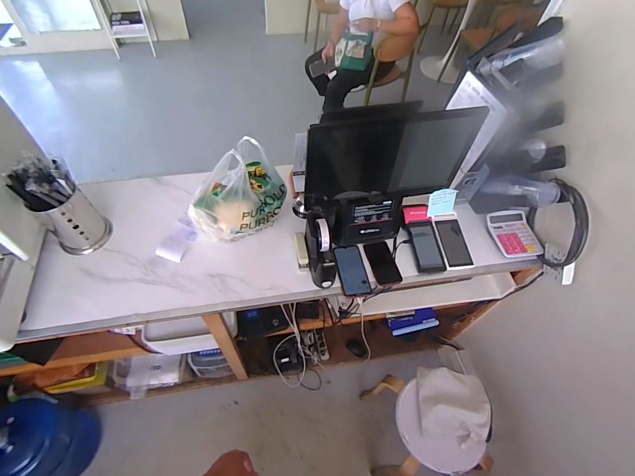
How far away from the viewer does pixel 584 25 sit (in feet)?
2.637

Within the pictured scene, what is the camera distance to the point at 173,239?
922 millimetres

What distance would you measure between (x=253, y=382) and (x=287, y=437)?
0.263 meters

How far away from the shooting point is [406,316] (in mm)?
1236

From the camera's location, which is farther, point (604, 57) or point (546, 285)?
point (546, 285)

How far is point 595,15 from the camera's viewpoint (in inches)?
30.75

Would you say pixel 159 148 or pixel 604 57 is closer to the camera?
pixel 604 57

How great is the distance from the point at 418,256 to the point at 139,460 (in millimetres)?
1337

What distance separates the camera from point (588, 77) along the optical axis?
0.815m

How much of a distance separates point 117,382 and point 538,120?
59.50 inches

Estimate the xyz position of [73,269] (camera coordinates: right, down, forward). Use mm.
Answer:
(-657, 86, 858)

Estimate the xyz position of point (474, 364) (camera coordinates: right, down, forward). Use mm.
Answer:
(623, 507, 1360)

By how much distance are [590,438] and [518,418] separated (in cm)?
25.2

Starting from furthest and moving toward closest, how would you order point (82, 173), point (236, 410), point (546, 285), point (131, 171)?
point (131, 171) → point (82, 173) → point (236, 410) → point (546, 285)

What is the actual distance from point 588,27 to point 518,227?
494 mm

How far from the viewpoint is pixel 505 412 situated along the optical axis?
123.9 cm

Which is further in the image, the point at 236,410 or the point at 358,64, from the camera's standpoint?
the point at 358,64

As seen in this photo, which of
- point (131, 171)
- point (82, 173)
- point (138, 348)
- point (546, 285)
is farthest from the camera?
point (131, 171)

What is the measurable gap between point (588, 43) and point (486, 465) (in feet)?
3.819

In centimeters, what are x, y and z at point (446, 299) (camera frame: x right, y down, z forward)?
(42.8, 20.7, 113.8)

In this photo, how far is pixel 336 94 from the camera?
217.9 centimetres

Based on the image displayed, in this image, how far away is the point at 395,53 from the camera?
2.031 m

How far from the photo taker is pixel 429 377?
1136 millimetres
